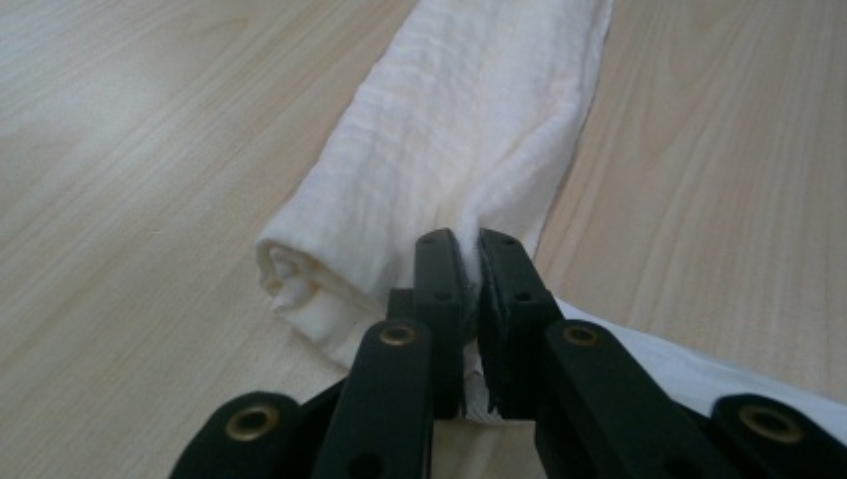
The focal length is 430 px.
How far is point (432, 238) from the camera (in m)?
0.096
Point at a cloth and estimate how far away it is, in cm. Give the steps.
Location: (440, 158)
Edges: (352, 100), (543, 229)
Size in pixels = √((543 - 352)² + (229 - 100)²) = 230 px
Physical size ≈ 7.3 cm
Distance from the camera = focal length · physical size / size in pixels = 430 · 7.3 / 230 = 13.6 cm
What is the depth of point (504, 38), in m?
0.166
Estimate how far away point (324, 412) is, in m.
0.065
